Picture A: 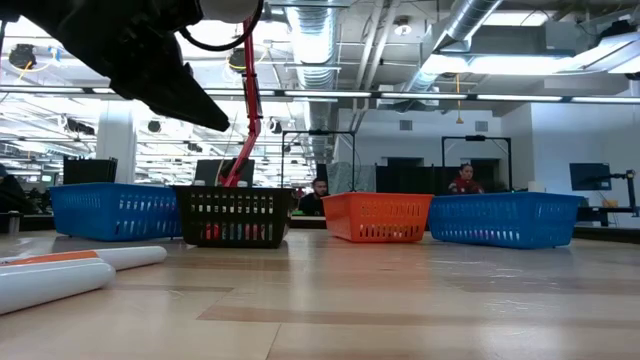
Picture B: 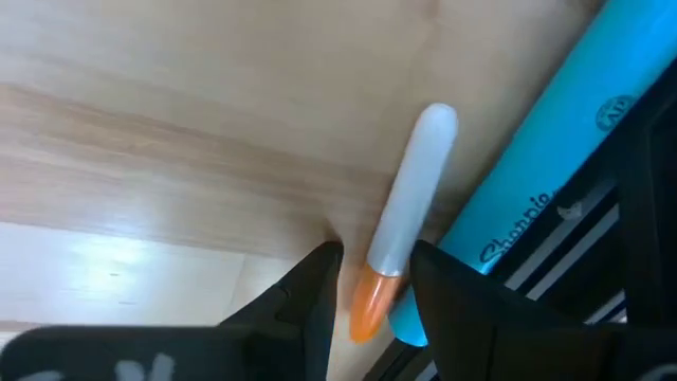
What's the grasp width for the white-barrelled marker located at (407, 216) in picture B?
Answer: 0.012 metres
